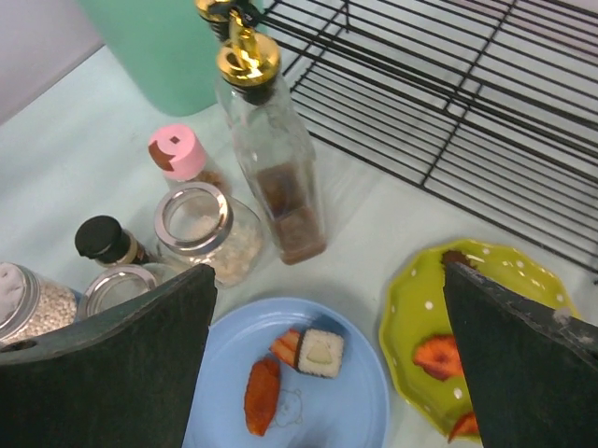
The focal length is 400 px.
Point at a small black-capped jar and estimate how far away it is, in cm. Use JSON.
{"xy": [105, 243], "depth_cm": 34.8}
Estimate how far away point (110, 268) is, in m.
0.37
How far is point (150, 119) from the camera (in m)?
0.54
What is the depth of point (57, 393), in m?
0.06
